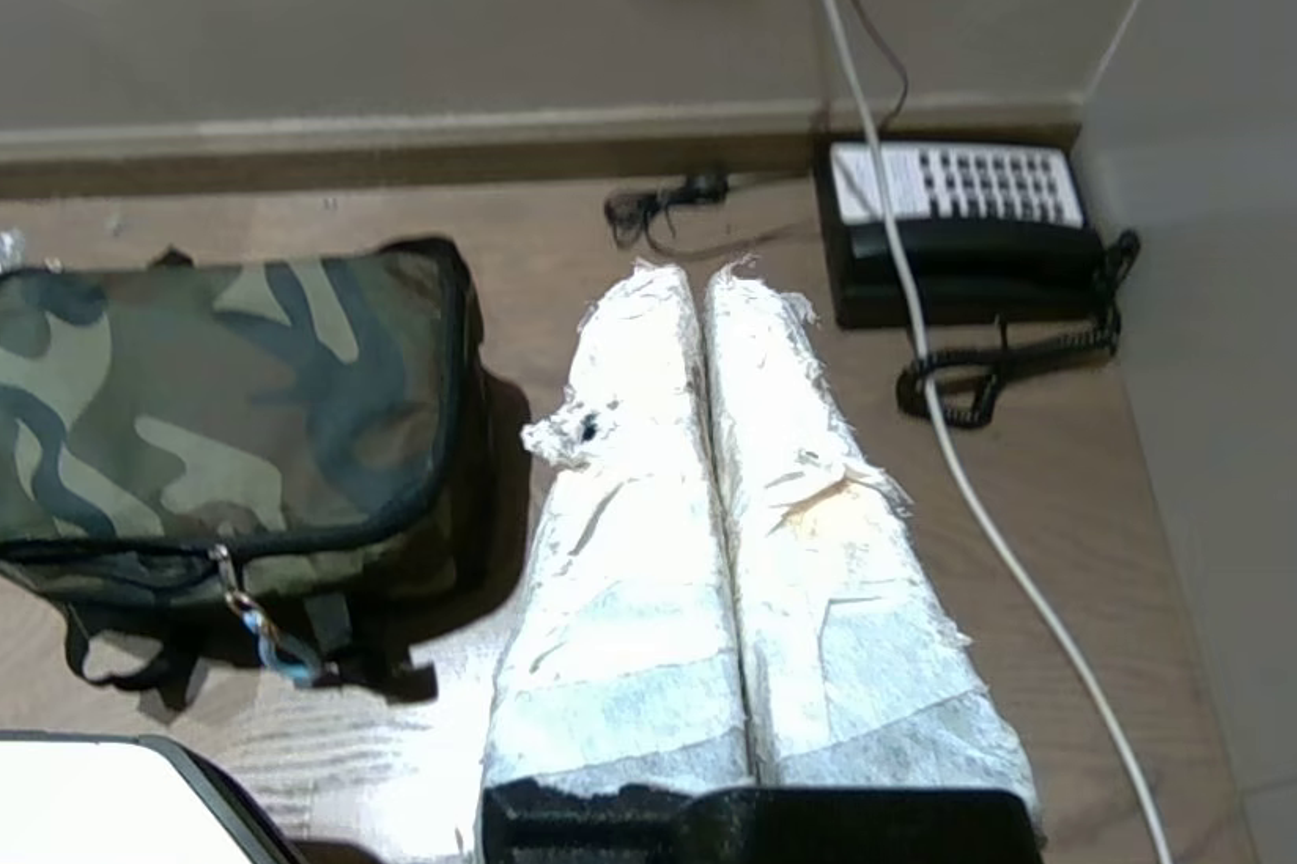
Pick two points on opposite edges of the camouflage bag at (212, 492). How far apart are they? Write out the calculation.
True size: about 24.2 cm
Edges: (199, 266), (222, 640)
Apparent size = sqrt((222 - 199)^2 + (640 - 266)^2) = 375 px
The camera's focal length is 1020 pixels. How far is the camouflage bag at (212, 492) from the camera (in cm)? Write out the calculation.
Depth = focal length * true size / apparent size = 1020 * 24.2 / 375 = 65.8 cm
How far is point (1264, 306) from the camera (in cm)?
61.6
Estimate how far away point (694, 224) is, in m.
0.889
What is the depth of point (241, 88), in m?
0.831
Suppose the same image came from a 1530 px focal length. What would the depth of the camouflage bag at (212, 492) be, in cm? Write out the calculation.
Depth = focal length * true size / apparent size = 1530 * 24.2 / 375 = 98.7 cm
